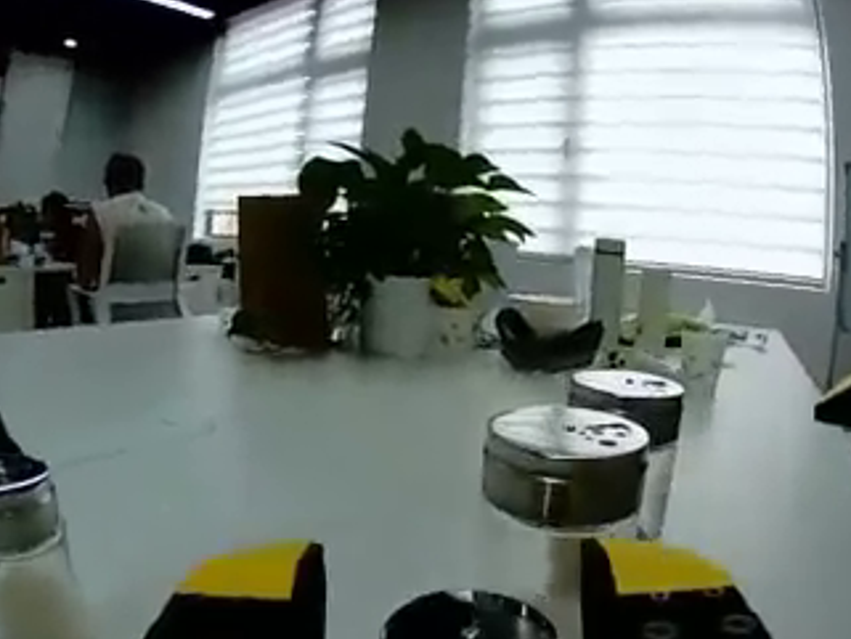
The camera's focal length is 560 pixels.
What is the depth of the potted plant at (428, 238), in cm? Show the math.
True span ≈ 31.0 cm
Edges: (321, 267), (510, 216)
Span in pixels = √((510 - 321)² + (267 - 216)²) = 196 px
Distance = focal length · true span / span in pixels = 560 · 31.0 / 196 = 88.6 cm
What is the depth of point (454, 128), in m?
2.689
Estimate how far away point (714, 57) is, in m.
2.055
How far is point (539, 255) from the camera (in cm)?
251.7
